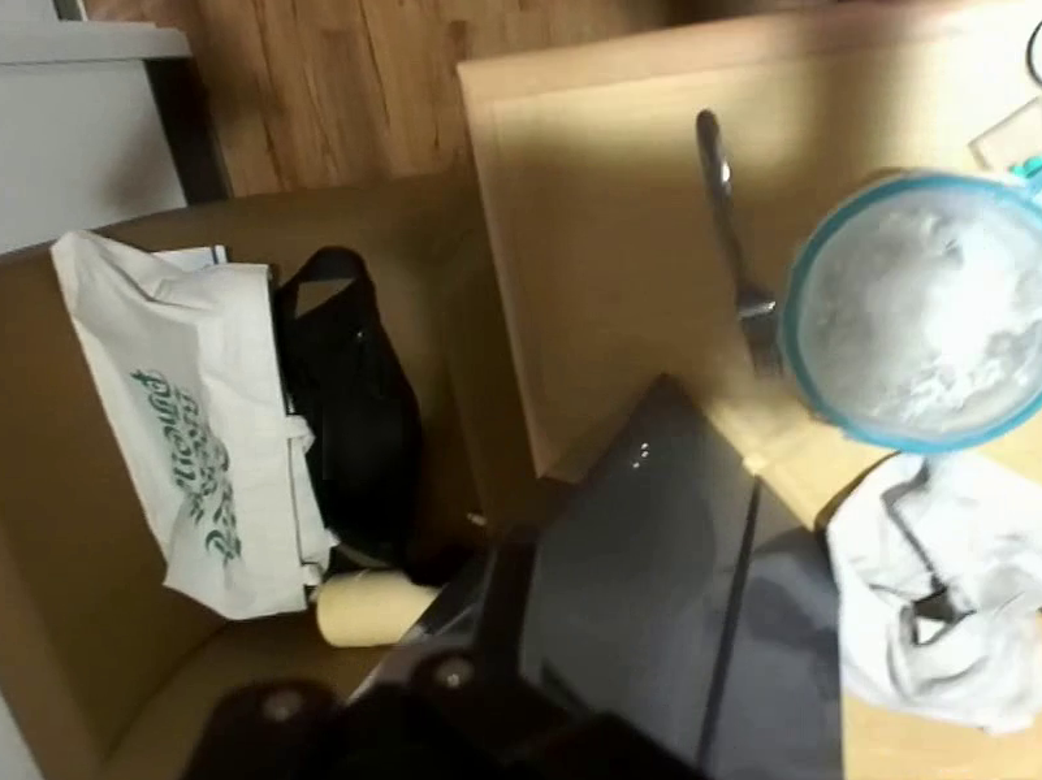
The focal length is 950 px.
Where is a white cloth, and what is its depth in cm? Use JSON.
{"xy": [960, 584], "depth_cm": 62.4}
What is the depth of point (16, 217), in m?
1.152
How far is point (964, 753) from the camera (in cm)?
72.8
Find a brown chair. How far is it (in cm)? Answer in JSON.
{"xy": [11, 520], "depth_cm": 101.0}
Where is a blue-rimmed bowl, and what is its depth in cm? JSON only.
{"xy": [933, 311], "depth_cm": 53.4}
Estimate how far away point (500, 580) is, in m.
0.142
